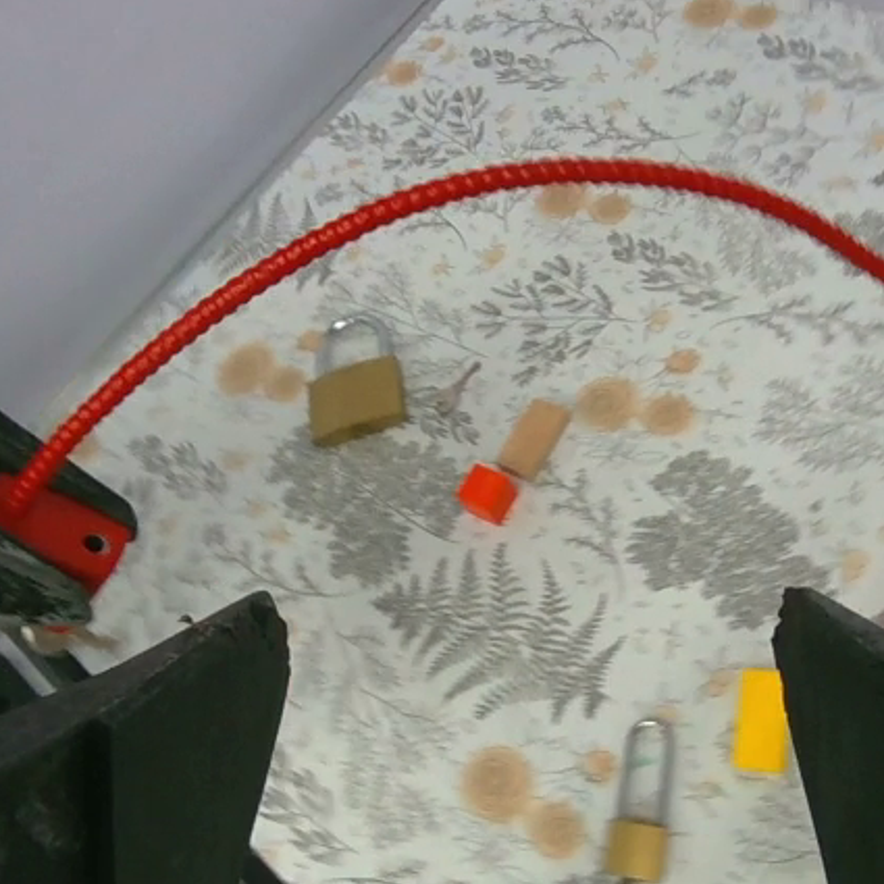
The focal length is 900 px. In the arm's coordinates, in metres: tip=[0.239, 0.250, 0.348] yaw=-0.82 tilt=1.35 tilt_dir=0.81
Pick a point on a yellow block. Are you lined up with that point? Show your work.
Yellow block: pixel (762, 724)
Spot straight below the gripper: (736, 832)
Gap right in the image: about 0.019 m
Gap up in the image: about 0.049 m
Image right, in the arm's axes = (cos(yaw), sin(yaw)) = (cos(-0.82), sin(-0.82)) = (0.682, -0.731)
Image up, in the arm's axes = (-sin(yaw), cos(yaw)) = (0.731, 0.682)
Move = gap right * image right + gap up * image up = 0.019 * (0.682, -0.731) + 0.049 * (0.731, 0.682) = (0.049, 0.020) m
Goal = tip + move = (0.239, 0.250) + (0.049, 0.020) = (0.288, 0.270) m
Length of the move = sqrt(0.049^2 + 0.020^2) = 0.053 m
Lined up (within 0.02 m)? 0.053 >= 0.02, so no
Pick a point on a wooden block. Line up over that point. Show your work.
Wooden block: pixel (541, 423)
Spot straight below the gripper: (736, 832)
Gap right in the image: about -0.093 m
Gap up in the image: about 0.243 m
Image right, in the arm's axes = (cos(yaw), sin(yaw)) = (cos(-0.82), sin(-0.82)) = (0.682, -0.731)
Image up, in the arm's axes = (-sin(yaw), cos(yaw)) = (0.731, 0.682)
Move = gap right * image right + gap up * image up = -0.093 * (0.682, -0.731) + 0.243 * (0.731, 0.682) = (0.114, 0.234) m
Goal = tip + move = (0.239, 0.250) + (0.114, 0.234) = (0.353, 0.484) m
Length of the move = sqrt(0.114^2 + 0.234^2) = 0.260 m
Lined up already (within 0.02 m)? 0.260 >= 0.02, so no
